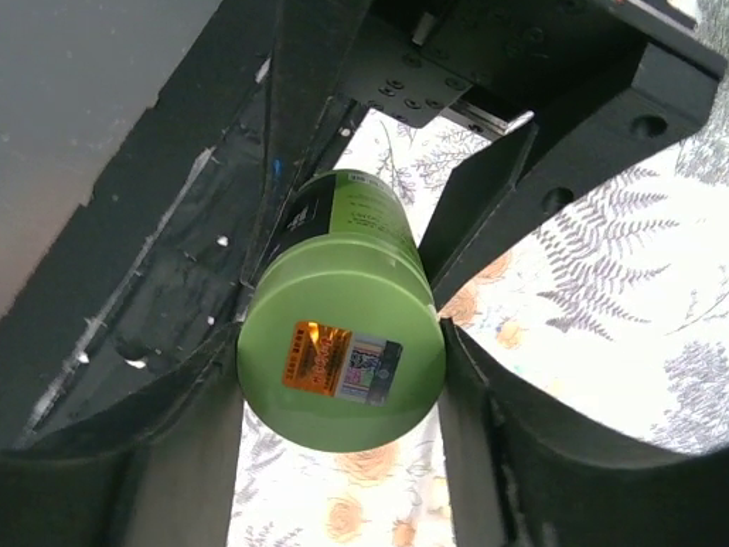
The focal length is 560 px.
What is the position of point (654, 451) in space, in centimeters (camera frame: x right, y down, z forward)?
(3.6, 2.2, 7.0)

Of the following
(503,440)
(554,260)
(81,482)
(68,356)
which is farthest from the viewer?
(554,260)

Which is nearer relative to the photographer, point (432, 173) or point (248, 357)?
point (248, 357)

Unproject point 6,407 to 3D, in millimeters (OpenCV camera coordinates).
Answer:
(-218, 82, 332)

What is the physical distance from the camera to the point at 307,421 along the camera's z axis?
134mm

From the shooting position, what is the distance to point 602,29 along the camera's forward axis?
0.12 metres

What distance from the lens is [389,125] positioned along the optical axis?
38.2 centimetres

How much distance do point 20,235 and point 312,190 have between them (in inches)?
10.49

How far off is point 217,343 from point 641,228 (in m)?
0.34

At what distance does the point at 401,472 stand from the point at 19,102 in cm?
35.3

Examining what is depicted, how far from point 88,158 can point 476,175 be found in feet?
0.95

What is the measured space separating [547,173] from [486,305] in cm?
22.1

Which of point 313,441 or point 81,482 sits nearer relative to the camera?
point 81,482

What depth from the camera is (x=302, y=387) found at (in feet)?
0.43

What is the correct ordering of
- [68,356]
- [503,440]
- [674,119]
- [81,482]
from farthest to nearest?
[68,356]
[674,119]
[503,440]
[81,482]

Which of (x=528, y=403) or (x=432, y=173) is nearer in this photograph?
(x=528, y=403)

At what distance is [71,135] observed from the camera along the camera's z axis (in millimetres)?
368

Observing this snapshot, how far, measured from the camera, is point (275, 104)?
0.15 meters

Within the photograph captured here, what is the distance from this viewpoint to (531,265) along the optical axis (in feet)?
1.21

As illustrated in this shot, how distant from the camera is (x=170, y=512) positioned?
0.269 feet

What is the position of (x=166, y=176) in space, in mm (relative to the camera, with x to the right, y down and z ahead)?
(-132, -65, 365)

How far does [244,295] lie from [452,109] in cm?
20.8

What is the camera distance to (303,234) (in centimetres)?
14.7
